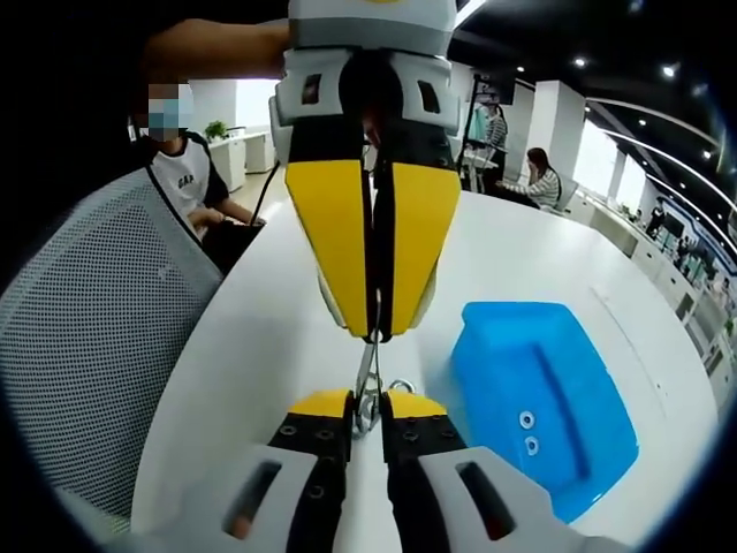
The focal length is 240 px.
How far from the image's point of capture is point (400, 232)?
0.198 feet

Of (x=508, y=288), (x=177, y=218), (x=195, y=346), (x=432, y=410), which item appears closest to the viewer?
(x=432, y=410)

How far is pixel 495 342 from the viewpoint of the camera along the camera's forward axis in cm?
18.8

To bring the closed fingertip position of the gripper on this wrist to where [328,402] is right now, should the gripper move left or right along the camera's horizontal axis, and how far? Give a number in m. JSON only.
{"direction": "left", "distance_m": 0.021}

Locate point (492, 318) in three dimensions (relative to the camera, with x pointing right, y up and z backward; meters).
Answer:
(0.096, -0.028, -0.173)

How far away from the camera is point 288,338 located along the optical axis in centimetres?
19.3

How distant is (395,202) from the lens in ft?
0.200

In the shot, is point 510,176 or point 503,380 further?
point 510,176

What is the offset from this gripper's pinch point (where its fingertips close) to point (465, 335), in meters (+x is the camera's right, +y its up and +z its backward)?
(0.065, 0.023, -0.037)

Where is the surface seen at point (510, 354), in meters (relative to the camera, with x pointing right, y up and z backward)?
(0.130, -0.066, -0.191)

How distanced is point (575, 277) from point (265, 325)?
19.25 inches

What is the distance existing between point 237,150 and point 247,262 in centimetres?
336.2

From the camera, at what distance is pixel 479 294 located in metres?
0.264

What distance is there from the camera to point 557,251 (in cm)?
40.8

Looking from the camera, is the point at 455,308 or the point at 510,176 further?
the point at 510,176

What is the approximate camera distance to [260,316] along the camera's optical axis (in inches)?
8.16

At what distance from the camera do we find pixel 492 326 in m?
0.178

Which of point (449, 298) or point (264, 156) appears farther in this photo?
point (264, 156)

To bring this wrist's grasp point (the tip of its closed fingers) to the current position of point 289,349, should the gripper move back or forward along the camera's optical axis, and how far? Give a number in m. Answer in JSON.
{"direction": "forward", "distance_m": 0.058}

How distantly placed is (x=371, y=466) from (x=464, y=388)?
0.282 ft

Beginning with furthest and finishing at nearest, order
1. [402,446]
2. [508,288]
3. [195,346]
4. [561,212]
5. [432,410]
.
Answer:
[561,212] > [508,288] > [195,346] > [432,410] > [402,446]

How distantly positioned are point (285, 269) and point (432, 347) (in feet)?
0.593

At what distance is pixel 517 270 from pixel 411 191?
0.334 meters

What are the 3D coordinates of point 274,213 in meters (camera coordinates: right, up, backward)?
(-0.166, 0.120, -0.393)

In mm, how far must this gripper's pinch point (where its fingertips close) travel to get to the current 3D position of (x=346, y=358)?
62

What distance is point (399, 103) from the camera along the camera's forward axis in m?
0.072

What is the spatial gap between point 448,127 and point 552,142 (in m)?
4.337
